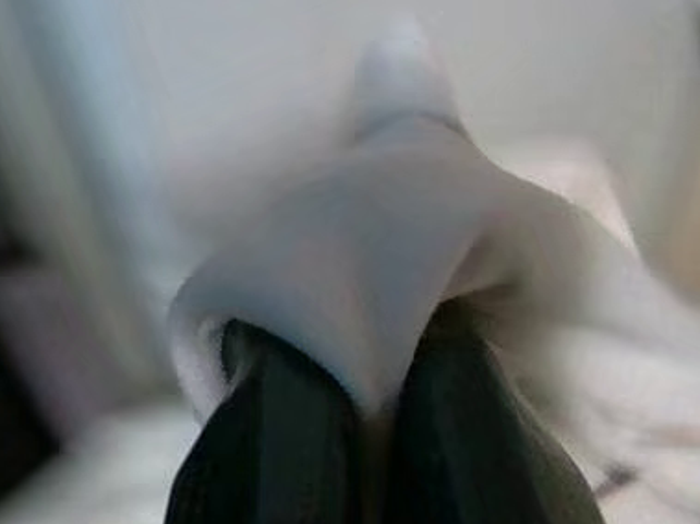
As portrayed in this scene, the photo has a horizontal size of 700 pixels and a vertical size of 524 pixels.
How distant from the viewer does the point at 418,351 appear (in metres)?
0.07

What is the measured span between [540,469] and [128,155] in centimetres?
13.8

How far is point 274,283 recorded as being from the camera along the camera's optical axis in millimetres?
77

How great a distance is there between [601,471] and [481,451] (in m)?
0.05

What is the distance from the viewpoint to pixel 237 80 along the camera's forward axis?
0.18 metres

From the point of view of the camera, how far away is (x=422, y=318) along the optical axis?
75 millimetres

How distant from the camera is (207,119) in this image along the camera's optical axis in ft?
0.59

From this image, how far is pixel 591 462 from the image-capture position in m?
0.10

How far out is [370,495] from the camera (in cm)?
7.0

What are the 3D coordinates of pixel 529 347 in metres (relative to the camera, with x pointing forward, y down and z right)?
(0.099, 0.011, 0.023)

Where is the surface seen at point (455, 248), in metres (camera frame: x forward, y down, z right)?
(0.081, -0.002, 0.011)

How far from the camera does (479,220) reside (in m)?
0.09

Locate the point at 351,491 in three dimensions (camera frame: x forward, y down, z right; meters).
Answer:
(0.062, 0.019, 0.000)

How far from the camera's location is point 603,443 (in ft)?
0.34

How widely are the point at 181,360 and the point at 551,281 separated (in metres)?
0.05
